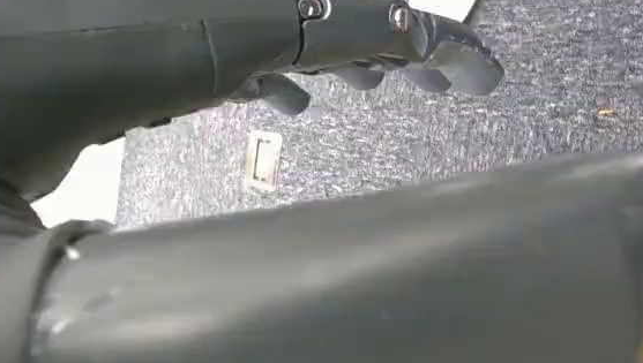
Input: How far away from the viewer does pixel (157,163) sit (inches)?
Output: 33.4 in
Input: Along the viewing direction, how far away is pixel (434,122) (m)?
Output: 0.503 m
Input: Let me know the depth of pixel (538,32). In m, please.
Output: 0.441 m
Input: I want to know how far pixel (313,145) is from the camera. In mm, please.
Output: 614 mm
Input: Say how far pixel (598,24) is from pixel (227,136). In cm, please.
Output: 49.5 cm
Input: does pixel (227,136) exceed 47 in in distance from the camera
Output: No
